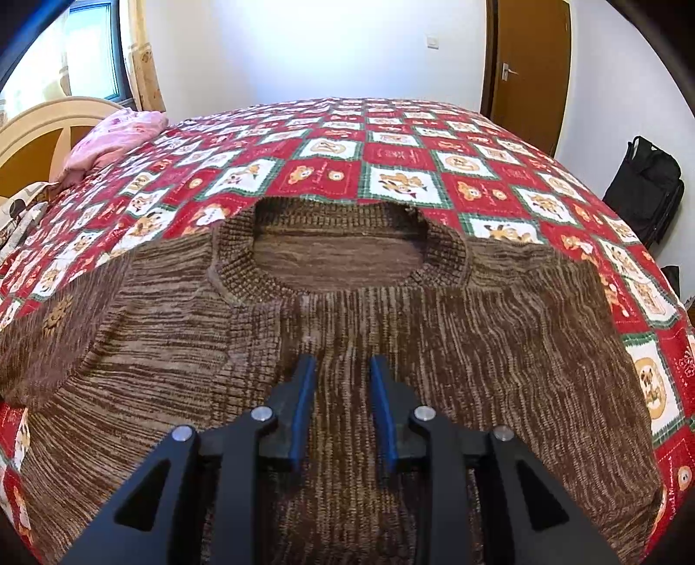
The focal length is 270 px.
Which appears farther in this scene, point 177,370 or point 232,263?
point 232,263

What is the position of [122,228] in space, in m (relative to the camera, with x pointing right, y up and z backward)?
(-0.285, 0.090, -0.255)

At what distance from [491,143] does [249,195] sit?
0.482m

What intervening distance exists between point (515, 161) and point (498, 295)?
386mm

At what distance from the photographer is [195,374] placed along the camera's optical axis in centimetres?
11.9

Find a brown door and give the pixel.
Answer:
[530,65]

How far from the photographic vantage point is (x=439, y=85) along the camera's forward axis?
1.461 metres

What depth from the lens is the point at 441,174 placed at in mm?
286

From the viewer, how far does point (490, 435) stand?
0.061 meters

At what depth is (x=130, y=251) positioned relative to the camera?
0.617ft

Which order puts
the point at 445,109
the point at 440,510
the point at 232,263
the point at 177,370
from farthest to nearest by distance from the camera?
1. the point at 445,109
2. the point at 232,263
3. the point at 177,370
4. the point at 440,510

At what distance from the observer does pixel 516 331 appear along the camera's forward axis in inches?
4.75

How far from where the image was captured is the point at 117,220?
0.916ft

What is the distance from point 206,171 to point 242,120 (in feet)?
1.611

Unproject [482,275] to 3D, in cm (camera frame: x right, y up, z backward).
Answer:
(9.2, 1.4, -15.4)

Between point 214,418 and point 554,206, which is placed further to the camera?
point 554,206

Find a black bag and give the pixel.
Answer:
(647, 187)

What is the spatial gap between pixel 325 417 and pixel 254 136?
535mm

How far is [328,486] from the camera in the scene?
8.5 cm
